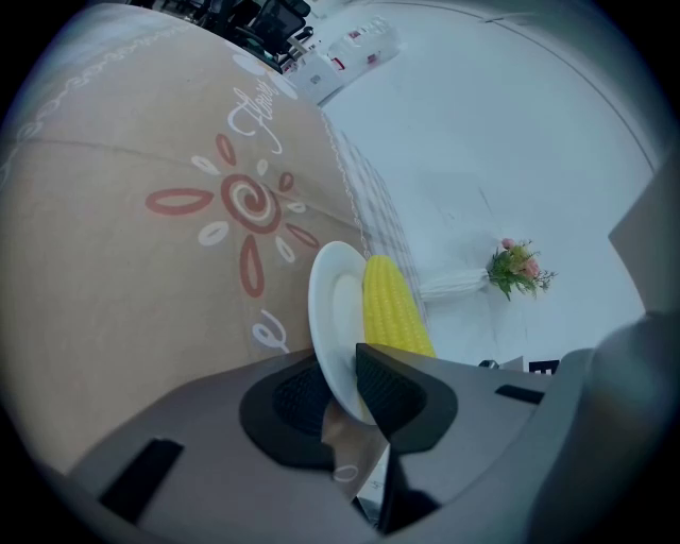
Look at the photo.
**Camera distance of the spot at (326, 239)?**
15.0 cm.

**How far is the spot at (242, 366) away from the spot at (312, 179)?**
It's about 17.7 cm.

**Who is nearer to the camera, the spot at (410, 170) or the spot at (312, 179)?**
Pretty sure it's the spot at (312, 179).

